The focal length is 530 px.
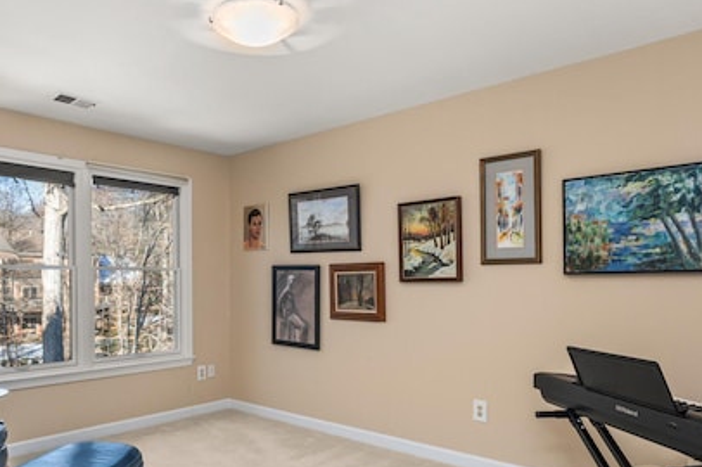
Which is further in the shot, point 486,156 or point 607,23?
point 486,156

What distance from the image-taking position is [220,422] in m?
4.29

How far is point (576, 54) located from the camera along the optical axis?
3.18 metres

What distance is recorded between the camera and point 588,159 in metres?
3.20

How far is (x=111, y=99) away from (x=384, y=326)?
2494 mm

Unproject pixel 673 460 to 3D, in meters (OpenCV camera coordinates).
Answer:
(1.61, 1.17, 2.84)

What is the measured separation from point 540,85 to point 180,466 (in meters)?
3.26

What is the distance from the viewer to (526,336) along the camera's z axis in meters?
3.33

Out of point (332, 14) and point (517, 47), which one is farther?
point (517, 47)

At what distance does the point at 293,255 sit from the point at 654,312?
8.55ft

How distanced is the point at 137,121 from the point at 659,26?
328 centimetres

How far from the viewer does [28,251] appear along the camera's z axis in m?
3.61

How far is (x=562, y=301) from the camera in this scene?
10.6ft

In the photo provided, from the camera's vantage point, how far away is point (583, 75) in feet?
10.7

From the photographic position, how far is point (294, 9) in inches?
96.9

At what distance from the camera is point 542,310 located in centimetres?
329

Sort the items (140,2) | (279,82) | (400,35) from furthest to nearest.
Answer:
(279,82), (400,35), (140,2)

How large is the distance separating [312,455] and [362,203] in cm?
190

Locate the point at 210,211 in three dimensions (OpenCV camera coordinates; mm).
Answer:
(-1353, -201, 4900)

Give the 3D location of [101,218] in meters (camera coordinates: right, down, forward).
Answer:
(-2.06, -0.12, 4.11)

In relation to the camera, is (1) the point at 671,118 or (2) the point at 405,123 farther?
(2) the point at 405,123

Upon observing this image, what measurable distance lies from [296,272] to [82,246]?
1751 mm

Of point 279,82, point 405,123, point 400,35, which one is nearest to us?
point 400,35
